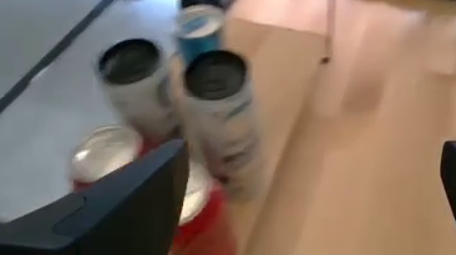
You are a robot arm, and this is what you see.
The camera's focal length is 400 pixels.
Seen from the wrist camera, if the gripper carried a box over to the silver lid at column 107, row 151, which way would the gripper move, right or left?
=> Left
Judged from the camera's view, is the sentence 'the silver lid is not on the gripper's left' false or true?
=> False
